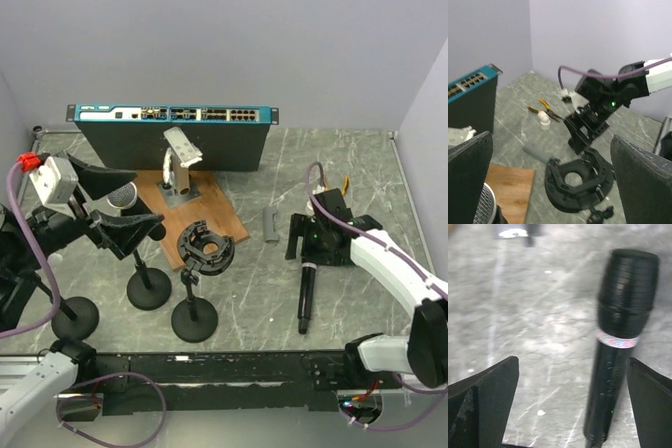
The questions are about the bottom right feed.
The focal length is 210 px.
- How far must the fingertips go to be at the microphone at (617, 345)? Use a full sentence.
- The straight-line distance between the gripper tips and the microphone at (617, 345) is 4.4 cm.
